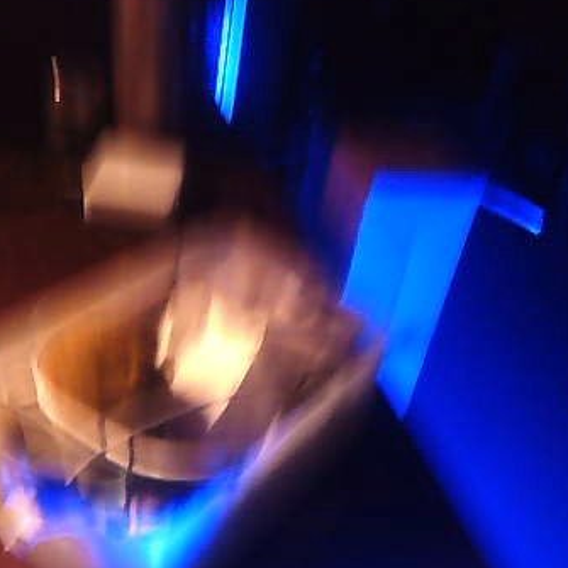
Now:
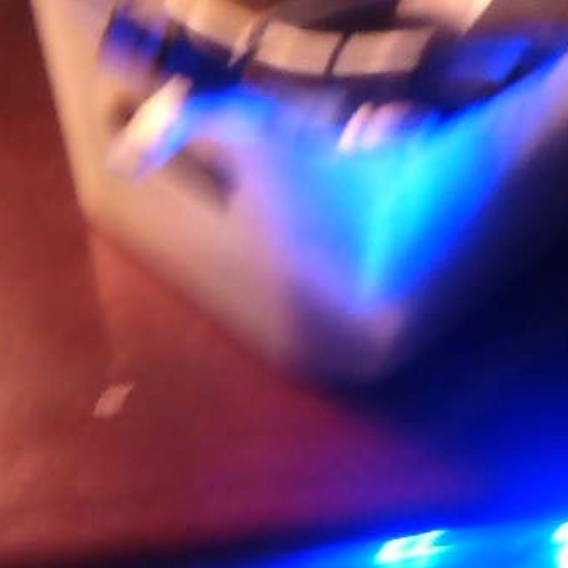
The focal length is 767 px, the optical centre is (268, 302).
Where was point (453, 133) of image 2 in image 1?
[191, 511]
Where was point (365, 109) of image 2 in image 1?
[142, 507]
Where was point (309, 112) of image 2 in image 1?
[113, 509]
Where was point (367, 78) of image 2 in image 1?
[147, 481]
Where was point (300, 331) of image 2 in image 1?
out of view
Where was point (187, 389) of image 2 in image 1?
out of view
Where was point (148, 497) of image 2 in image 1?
out of view
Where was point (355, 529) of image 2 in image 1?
out of view
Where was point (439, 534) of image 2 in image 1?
out of view
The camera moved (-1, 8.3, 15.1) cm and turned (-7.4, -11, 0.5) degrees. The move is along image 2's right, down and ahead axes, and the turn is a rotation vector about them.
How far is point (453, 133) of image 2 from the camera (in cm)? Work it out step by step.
Match in image 1: (191, 511)
Lens distortion: small
With the camera's turn undone = (191, 511) rotated by (7.4, 11, -0.5) degrees = (340, 407)
Shift in y = 407 − 133 = 274 px
Pixels from centre = 407 − 302 = 105 px
Depth = (focal length × move down − pixels from centre × move ahead) / shift = (767 × 8.3 − 105 × 15.1) / 274 = (6366.1 − 1585.5) / 274 = 4780.6 / 274 = 17.4 cm
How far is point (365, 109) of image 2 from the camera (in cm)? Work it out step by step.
Match in image 1: (142, 507)
Lens distortion: small
With the camera's turn undone = (142, 507) rotated by (7.4, 11, -0.5) degrees = (293, 402)
Shift in y = 402 − 109 = 293 px
Pixels from centre = 402 − 302 = 100 px
Depth = (focal length × move down − pixels from centre × move ahead) / shift = (767 × 8.3 − 100 × 15.1) / 293 = (6366.1 − 1510) / 293 = 4856.1 / 293 = 16.6 cm
